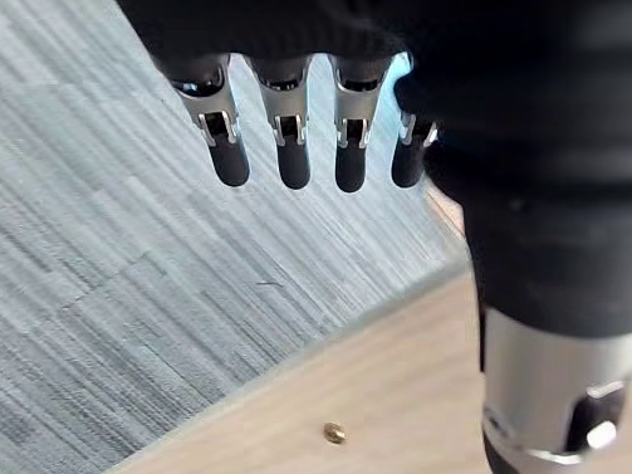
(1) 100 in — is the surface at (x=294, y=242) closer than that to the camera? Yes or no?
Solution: Yes.
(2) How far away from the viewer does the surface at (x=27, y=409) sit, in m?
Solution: 0.59 m.
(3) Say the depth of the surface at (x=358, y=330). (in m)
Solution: 0.10 m.
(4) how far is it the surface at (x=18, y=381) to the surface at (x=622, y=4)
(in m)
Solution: 0.79 m.
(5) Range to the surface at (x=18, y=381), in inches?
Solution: 24 in.
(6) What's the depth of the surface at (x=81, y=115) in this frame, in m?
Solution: 1.01 m.
